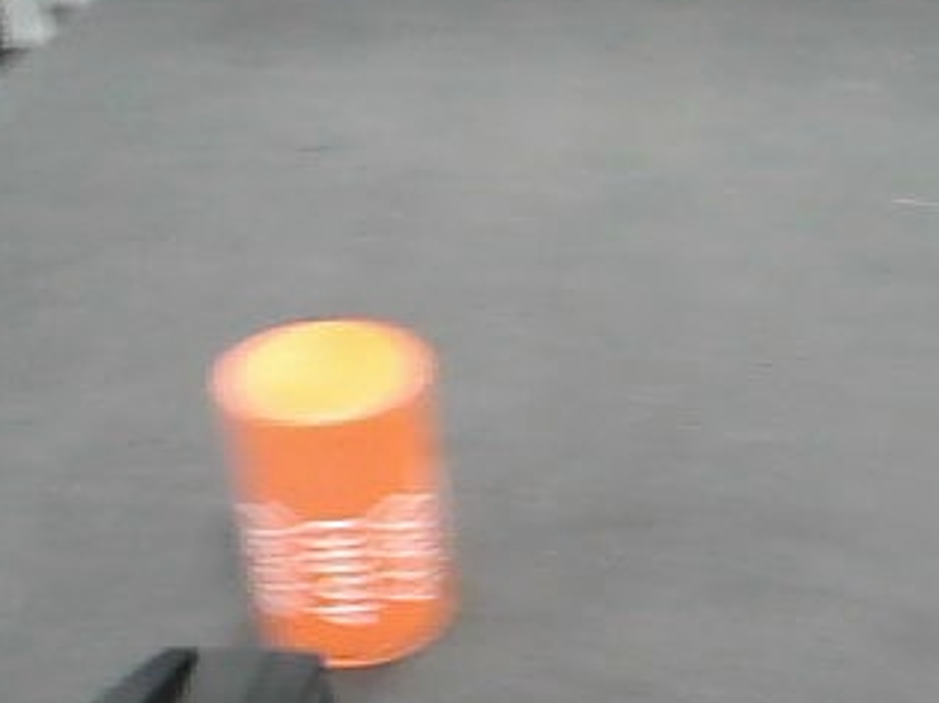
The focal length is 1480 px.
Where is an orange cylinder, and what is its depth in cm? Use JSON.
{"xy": [326, 400], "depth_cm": 35.0}
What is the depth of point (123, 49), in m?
0.717
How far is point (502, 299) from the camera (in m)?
0.537
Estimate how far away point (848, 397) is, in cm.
49.6
